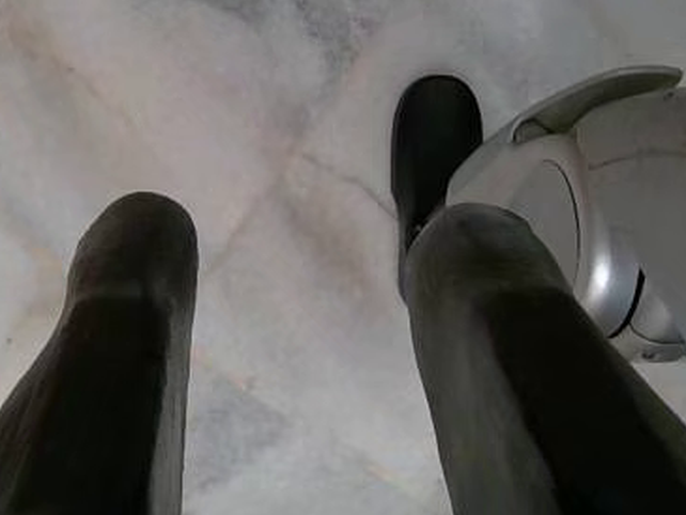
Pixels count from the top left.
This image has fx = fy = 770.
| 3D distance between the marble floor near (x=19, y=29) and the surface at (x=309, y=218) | 28.8 centimetres |
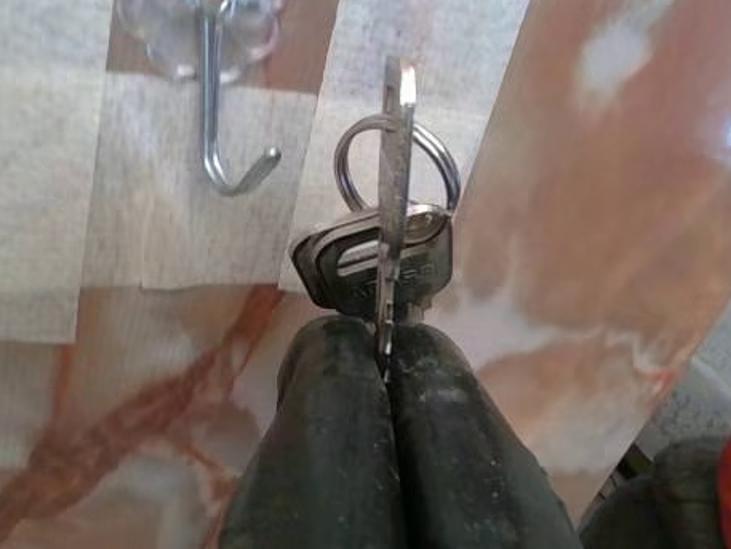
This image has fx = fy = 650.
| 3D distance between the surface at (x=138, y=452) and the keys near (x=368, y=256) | 6.3 centimetres |
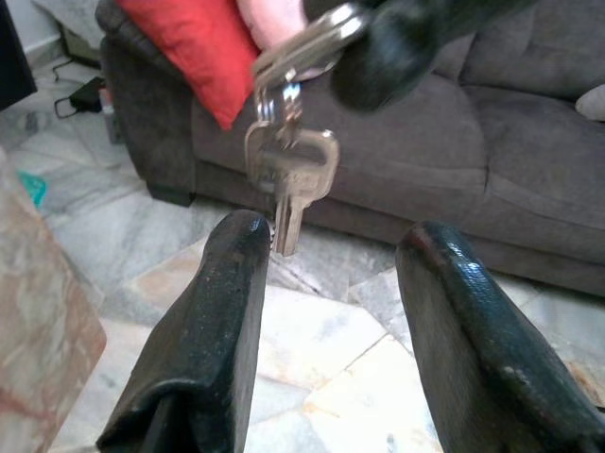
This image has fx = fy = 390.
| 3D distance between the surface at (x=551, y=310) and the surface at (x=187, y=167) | 109.4 centimetres |
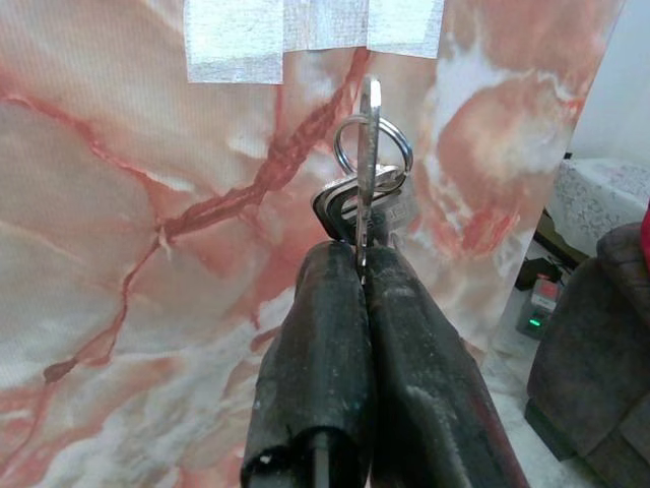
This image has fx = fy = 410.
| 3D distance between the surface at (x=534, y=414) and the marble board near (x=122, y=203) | 109.5 centimetres |
